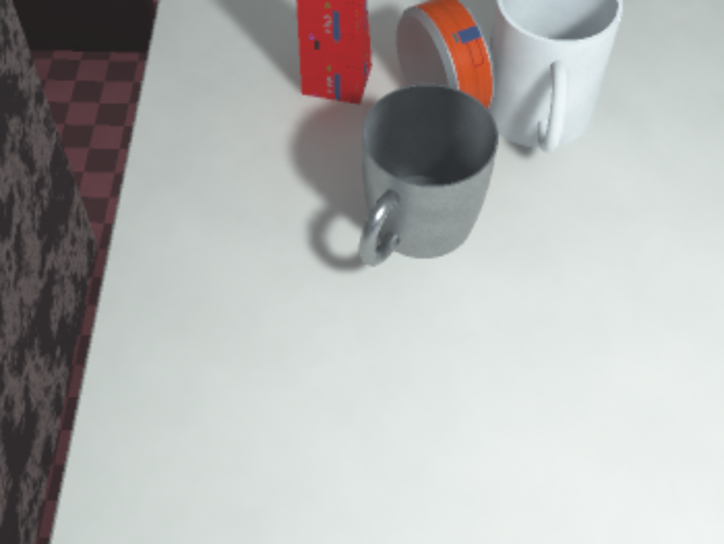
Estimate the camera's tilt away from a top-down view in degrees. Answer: 34
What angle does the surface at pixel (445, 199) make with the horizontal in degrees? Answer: 89
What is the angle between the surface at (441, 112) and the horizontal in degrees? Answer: 88
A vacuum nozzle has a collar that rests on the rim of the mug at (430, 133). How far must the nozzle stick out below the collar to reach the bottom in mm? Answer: 81
